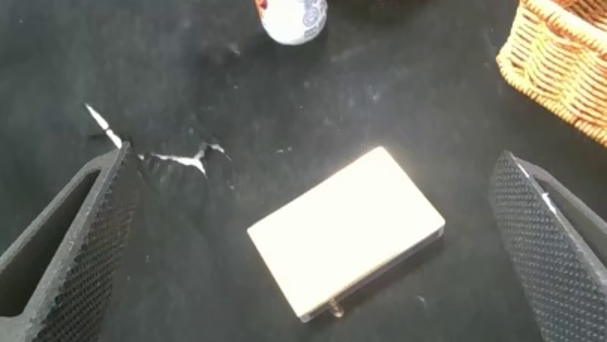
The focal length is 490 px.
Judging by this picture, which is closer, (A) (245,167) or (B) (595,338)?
(B) (595,338)

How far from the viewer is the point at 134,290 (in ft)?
0.992

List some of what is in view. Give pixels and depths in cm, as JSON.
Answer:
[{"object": "box", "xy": [348, 233], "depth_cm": 27.8}]

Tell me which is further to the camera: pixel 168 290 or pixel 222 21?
pixel 222 21

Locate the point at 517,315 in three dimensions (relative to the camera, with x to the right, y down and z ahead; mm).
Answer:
(112, 76, 258)

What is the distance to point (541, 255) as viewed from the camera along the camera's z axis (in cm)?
10.6

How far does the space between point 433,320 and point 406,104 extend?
0.469 ft

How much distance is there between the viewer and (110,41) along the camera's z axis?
416 mm

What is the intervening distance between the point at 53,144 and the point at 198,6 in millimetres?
166

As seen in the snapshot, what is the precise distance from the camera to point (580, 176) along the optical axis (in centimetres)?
28.9

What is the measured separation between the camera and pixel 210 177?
13.09 inches

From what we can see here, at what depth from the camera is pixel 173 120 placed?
362mm

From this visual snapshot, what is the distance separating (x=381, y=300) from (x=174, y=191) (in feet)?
0.513

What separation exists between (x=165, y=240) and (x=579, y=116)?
0.265 m

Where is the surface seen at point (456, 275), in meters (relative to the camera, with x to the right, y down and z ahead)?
(0.085, 0.058, 0.273)

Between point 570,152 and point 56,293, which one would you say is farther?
point 570,152

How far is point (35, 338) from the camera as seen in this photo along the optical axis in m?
0.073

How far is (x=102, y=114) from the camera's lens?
377 mm
